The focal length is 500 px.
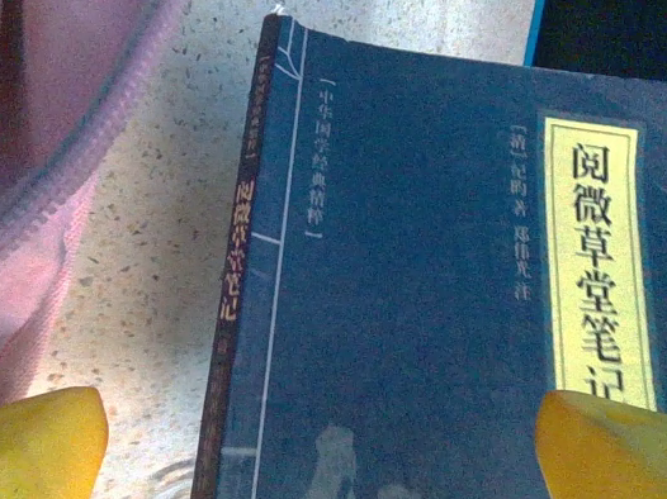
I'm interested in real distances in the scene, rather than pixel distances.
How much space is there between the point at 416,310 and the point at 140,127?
10.7 cm

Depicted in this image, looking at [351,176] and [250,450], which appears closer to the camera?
[250,450]

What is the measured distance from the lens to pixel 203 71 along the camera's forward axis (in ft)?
0.581

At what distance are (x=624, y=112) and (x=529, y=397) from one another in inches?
3.84

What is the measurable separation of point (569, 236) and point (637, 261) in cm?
2.3

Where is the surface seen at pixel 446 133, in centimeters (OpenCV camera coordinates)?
(3.3, -3.4, 14.6)

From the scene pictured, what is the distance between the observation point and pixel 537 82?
0.513ft

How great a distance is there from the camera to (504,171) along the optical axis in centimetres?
14.8

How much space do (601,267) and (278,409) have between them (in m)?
0.103

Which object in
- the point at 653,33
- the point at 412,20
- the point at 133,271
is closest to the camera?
the point at 133,271

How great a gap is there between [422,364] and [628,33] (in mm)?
561

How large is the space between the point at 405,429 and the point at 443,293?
0.037 m

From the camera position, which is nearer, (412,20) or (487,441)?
(487,441)

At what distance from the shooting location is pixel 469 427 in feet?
0.419

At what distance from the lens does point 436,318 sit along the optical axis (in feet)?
0.436

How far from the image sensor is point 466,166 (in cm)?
14.5

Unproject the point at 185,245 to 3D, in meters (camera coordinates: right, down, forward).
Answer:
(-0.057, -0.002, 0.188)

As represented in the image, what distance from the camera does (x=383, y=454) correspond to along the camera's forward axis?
0.120 meters

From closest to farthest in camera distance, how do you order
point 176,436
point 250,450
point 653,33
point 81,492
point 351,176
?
point 81,492 → point 250,450 → point 351,176 → point 176,436 → point 653,33

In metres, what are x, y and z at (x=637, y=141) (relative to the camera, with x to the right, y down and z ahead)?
(0.097, -0.035, 0.160)

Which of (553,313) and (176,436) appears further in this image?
(176,436)

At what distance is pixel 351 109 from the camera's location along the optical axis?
0.139 meters

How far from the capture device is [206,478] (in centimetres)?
10.9
